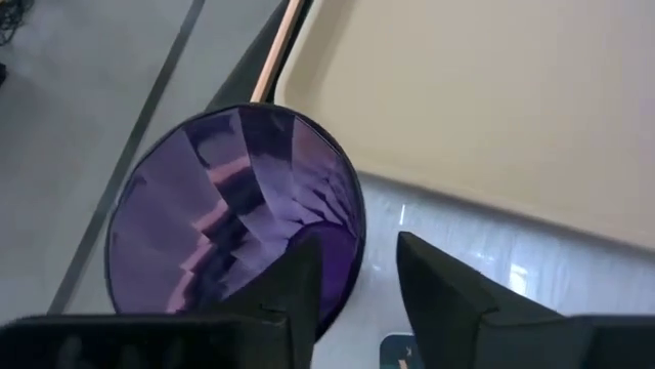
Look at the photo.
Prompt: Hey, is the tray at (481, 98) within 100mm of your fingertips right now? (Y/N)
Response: N.

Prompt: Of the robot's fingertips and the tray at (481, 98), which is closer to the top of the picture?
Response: The tray at (481, 98).

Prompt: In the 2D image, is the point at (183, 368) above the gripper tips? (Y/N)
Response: N.

